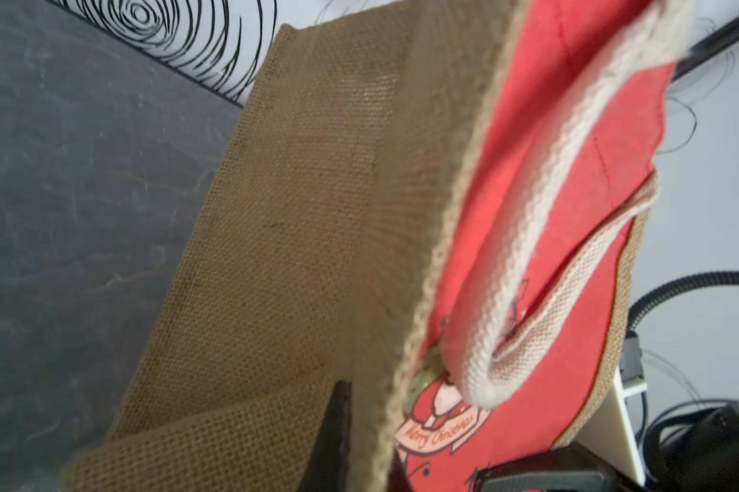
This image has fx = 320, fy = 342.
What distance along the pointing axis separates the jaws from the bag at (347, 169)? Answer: About 0.070 m
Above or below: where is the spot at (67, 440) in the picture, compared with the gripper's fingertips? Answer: Below
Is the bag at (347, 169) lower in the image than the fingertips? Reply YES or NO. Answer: NO
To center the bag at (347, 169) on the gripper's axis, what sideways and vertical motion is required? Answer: 0.004 m left; 0.039 m up
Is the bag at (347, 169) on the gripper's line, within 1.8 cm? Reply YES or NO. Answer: NO
